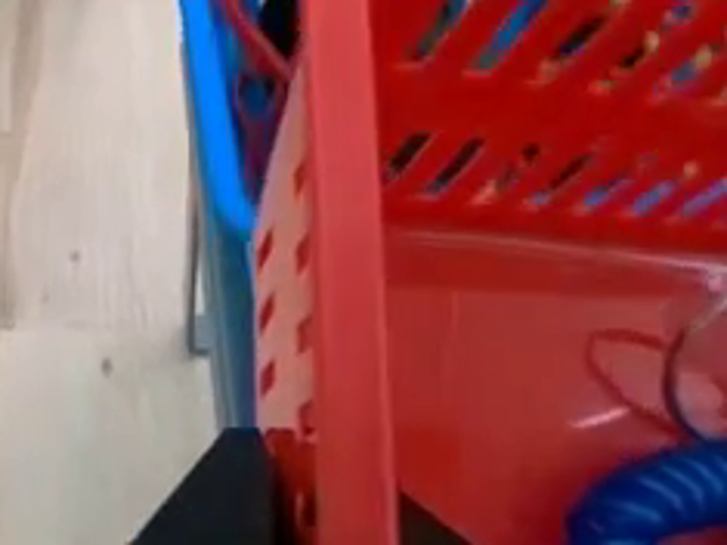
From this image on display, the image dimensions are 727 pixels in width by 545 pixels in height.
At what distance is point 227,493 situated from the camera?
85 mm

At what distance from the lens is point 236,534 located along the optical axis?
77mm

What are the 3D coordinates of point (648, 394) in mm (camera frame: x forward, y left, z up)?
(151, -39, -17)

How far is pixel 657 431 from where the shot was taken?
15.1 cm

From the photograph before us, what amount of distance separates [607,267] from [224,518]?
0.301ft

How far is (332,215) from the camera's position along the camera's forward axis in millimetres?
72

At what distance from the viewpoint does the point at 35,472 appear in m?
0.304

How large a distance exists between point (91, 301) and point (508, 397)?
231mm

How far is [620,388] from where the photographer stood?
0.150 meters

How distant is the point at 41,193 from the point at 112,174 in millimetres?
28

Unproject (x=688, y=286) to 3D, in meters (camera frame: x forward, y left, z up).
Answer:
(0.161, -0.047, -0.002)

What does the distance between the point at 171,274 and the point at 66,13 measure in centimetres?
14.4

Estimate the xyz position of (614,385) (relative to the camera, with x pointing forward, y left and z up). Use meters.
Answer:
(0.150, -0.034, -0.016)

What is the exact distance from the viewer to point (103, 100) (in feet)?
1.305

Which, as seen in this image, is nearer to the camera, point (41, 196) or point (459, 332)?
point (459, 332)

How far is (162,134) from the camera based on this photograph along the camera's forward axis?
0.392m

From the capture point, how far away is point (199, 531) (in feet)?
0.253

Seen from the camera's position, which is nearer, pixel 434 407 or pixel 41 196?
pixel 434 407

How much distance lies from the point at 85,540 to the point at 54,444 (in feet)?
0.112

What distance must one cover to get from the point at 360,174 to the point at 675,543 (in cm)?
9.8
